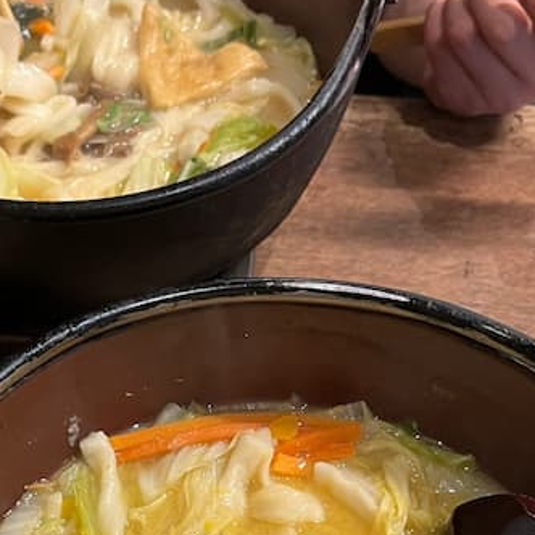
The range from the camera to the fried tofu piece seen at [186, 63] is 66.3 centimeters.
